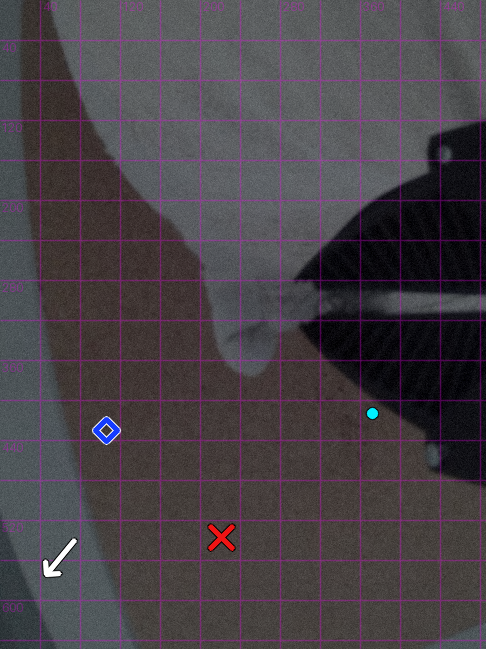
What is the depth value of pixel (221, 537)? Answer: ~22.0 cm
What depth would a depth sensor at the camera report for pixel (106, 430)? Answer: ~22.4 cm
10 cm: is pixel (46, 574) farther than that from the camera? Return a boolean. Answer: true
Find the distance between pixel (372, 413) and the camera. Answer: ~23.0 cm
